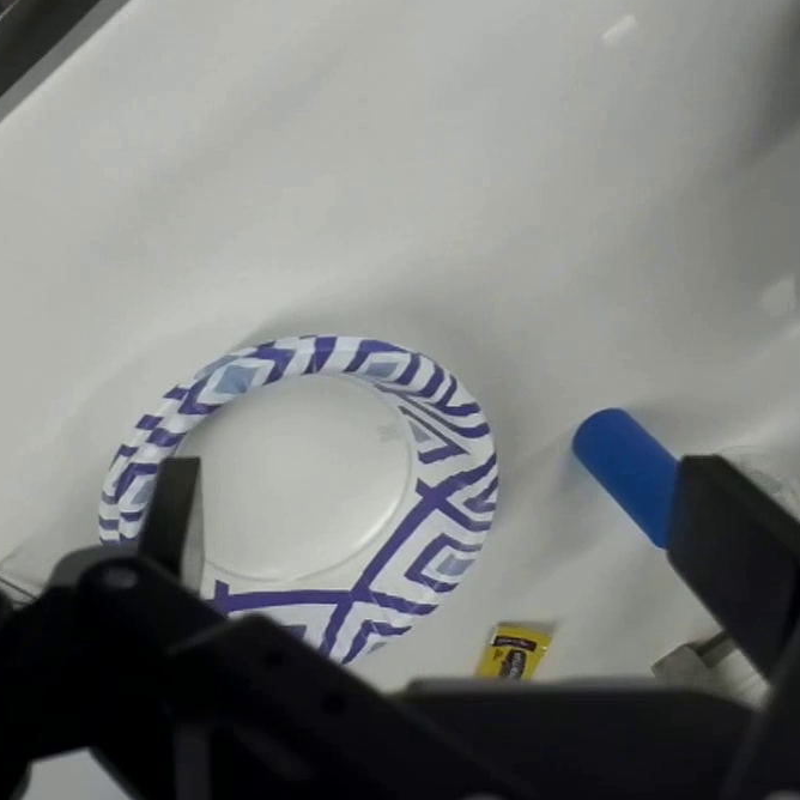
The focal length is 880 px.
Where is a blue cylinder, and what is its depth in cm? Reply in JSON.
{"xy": [622, 464], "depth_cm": 35.9}
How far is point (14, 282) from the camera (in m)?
0.297
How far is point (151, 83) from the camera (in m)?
0.275
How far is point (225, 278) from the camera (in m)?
0.313
